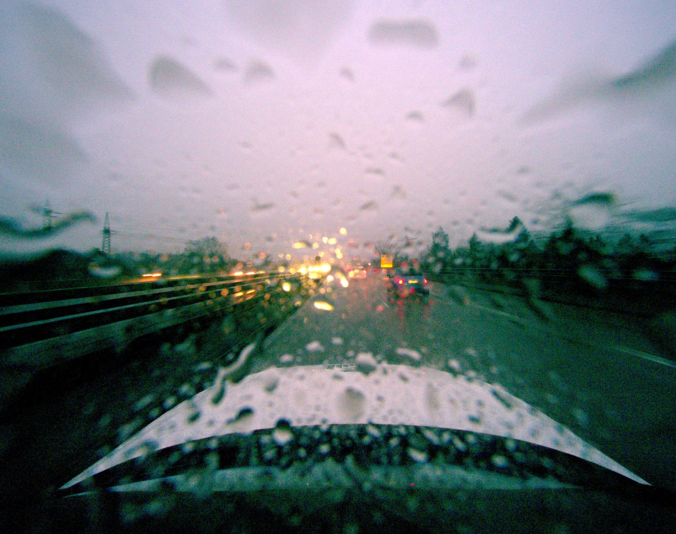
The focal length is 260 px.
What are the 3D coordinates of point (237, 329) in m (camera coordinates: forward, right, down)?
(6.07, -2.31, 1.41)

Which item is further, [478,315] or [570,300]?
[570,300]

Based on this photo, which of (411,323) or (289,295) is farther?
(289,295)

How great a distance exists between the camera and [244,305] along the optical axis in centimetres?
666

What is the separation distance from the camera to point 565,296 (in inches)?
409

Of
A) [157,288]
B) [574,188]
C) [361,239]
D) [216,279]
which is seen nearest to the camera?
[157,288]

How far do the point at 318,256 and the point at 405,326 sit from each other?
80.5 ft

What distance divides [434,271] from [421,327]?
2.51 m

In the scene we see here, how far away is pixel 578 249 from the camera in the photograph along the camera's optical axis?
17.7 metres

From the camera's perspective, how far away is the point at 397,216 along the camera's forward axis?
225ft

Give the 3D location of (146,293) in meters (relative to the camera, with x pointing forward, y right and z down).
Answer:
(5.69, -4.08, 0.55)

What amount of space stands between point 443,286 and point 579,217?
14977 millimetres

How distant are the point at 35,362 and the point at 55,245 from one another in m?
39.1

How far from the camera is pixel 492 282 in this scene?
51.9 ft

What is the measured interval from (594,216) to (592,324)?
16.5 metres

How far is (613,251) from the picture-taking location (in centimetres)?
2039

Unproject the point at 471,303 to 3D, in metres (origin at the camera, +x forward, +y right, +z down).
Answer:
(10.08, 5.19, 1.39)

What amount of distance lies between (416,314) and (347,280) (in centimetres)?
1490

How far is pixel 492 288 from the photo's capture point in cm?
1544

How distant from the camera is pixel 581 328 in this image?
5981 millimetres

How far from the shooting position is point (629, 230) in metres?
14.9

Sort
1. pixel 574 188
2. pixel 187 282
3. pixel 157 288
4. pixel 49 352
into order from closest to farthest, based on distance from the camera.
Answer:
1. pixel 49 352
2. pixel 157 288
3. pixel 187 282
4. pixel 574 188

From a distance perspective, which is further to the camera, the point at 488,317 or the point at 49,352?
the point at 488,317
